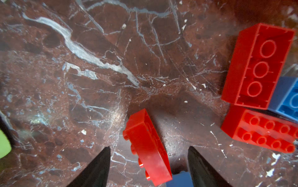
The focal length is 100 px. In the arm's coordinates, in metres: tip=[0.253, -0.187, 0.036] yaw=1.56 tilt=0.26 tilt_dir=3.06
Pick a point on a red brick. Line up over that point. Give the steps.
Red brick: at (141, 129)
Going straight down, the gripper lands at: (147, 152)
Offset right in the picture ~ -0.004 m
Offset up in the picture ~ 0.021 m
Picture right, in the arm's axes = (cos(yaw), sin(yaw)) = (cos(1.56), sin(1.56)) = (0.011, 1.000)
Picture up, in the arm's axes = (-sin(yaw), cos(yaw)) = (-1.000, 0.011)
Move = offset right * picture right + offset up * picture up = -0.004 * (0.011, 1.000) + 0.021 * (-1.000, 0.011) = (-0.021, -0.004) m
New position = tip + move = (0.253, -0.187) + (-0.021, -0.004) = (0.232, -0.191) m
Distance to move = sqrt((-0.021)**2 + (-0.004)**2) = 0.021 m
Lined up to begin with (within 0.02 m)? 0.021 >= 0.02, so no
